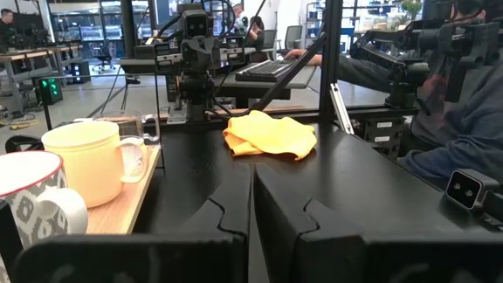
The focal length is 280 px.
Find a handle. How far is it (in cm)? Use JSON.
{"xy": [63, 198], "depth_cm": 19.8}
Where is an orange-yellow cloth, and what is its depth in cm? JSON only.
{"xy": [257, 134], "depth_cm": 58.8}
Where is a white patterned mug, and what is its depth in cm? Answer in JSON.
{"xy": [18, 178], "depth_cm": 19.8}
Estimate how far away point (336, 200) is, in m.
0.412
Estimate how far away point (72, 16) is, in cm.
429.2
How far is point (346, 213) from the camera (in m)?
0.382
